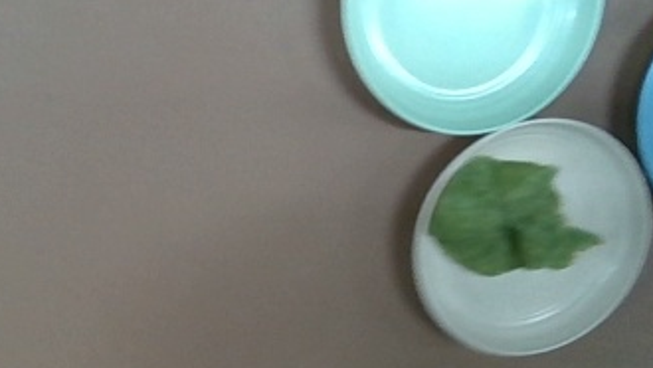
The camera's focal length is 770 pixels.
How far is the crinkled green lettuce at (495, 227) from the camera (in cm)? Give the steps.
Real size: about 9.5 cm
Edges: (451, 256), (554, 190)
Apparent size = sqrt((554 - 451)^2 + (256 - 190)^2) = 122 px
Distance from the camera = focal length * real size / apparent size = 770 * 9.5 / 122 = 60.0 cm
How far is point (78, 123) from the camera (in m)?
0.556
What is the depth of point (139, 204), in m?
0.578
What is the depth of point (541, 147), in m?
0.604
